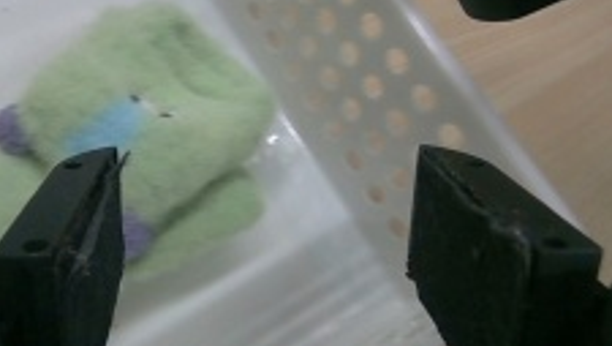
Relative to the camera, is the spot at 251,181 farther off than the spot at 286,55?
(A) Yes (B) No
B
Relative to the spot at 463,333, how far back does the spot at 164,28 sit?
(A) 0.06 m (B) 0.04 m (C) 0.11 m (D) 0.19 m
C
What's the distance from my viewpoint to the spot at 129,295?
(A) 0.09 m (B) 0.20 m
B
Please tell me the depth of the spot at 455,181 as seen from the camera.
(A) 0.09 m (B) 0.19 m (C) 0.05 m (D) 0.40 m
A
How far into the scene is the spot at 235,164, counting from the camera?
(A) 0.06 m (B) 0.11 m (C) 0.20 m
C
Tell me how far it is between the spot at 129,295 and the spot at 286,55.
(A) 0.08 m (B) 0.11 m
B
